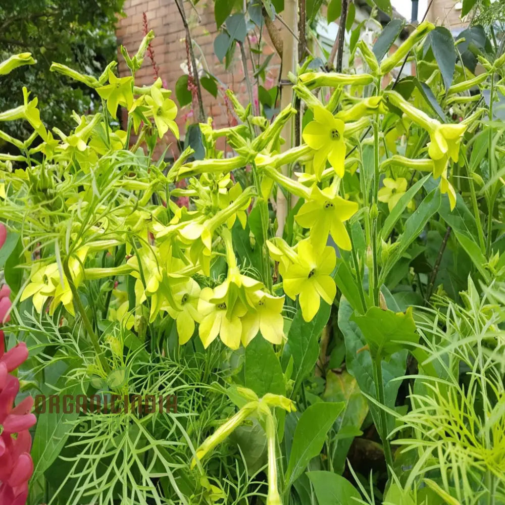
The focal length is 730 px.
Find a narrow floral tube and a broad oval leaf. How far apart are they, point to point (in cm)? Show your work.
Narrow floral tube: pixel (334, 79), depth: about 48.4 cm
Broad oval leaf: pixel (310, 437), depth: about 47.1 cm
Difference in the image plane: about 23.5 cm
Depth difference = 48.4 - 47.1 = 1.3 cm
Total distance = sqrt(difference in the image plane^2 + depth difference^2) = sqrt(23.5^2 + 1.3^2) = 23.5 cm
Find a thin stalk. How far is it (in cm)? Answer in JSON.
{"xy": [375, 217], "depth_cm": 49.5}
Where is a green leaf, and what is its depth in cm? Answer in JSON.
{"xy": [365, 363], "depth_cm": 54.9}
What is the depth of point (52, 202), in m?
0.451
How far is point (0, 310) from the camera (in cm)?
43.8
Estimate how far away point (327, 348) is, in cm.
67.3
